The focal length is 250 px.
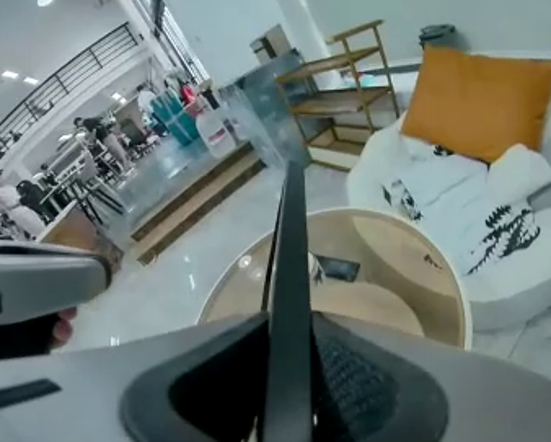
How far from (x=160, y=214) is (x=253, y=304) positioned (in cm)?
187.6

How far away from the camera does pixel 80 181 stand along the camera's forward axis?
7.365 ft

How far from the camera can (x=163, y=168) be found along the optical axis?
3.27 m

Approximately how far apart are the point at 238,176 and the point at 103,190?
1900 mm

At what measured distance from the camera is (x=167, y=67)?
17.038 feet

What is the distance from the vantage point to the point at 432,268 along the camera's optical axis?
421 mm

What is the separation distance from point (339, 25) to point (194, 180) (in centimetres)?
180.3

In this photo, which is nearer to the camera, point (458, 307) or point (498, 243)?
point (458, 307)

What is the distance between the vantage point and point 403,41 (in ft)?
3.41

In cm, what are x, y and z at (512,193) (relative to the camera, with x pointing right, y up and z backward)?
(72.0, 6.7, -55.5)

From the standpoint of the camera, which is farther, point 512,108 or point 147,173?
point 147,173

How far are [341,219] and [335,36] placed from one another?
0.77 meters

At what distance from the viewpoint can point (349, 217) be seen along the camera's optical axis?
2.013ft

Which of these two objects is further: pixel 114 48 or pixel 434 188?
pixel 114 48

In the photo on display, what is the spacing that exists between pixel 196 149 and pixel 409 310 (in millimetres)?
3118

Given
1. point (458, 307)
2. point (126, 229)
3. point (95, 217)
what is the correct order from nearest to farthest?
point (458, 307)
point (126, 229)
point (95, 217)

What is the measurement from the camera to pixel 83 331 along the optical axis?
1845 mm

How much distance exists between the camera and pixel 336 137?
1761 millimetres

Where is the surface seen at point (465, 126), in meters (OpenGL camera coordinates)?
(0.665, 0.322, -0.678)

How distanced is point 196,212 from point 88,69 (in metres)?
6.53

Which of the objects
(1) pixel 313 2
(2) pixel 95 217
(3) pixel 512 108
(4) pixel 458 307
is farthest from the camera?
(2) pixel 95 217

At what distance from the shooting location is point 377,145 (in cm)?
99.3

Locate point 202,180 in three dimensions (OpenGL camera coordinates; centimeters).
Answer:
(-69.8, 38.2, -230.2)
